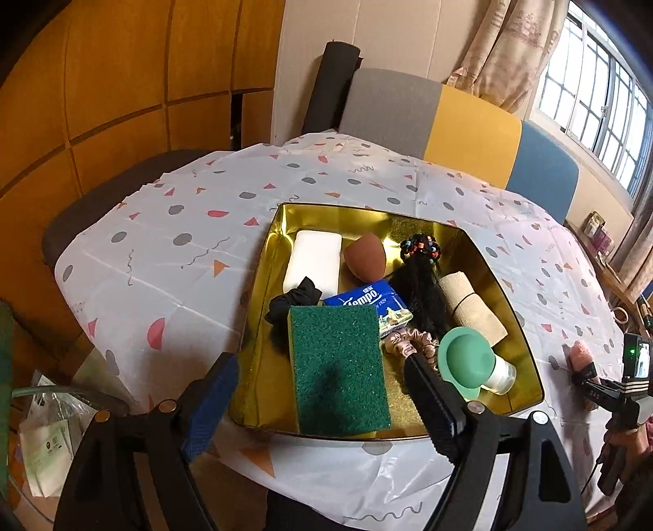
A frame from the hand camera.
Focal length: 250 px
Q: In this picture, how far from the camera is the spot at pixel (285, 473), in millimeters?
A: 154
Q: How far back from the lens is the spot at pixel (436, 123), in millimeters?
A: 770
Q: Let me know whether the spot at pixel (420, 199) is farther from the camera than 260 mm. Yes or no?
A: Yes
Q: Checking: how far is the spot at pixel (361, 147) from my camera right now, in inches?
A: 27.7
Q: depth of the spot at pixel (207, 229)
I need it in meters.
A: 0.338
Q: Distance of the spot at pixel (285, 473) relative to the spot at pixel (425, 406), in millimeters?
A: 140
